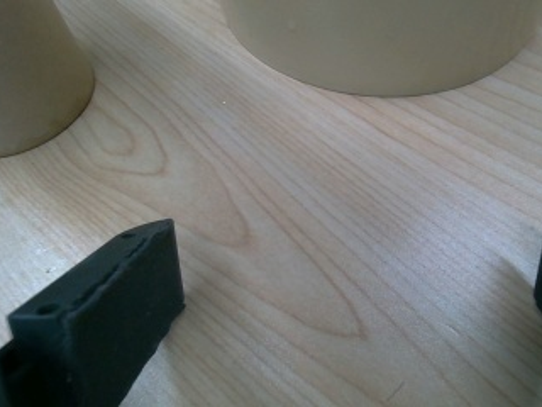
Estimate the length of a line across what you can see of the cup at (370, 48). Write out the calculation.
Real size ≈ 9.7 cm
Endpoints: (248, 48), (520, 48)
Apparent size = 520 - 248 = 272 px
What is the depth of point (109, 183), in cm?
11.1
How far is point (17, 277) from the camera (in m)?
0.098
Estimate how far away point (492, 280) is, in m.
0.098
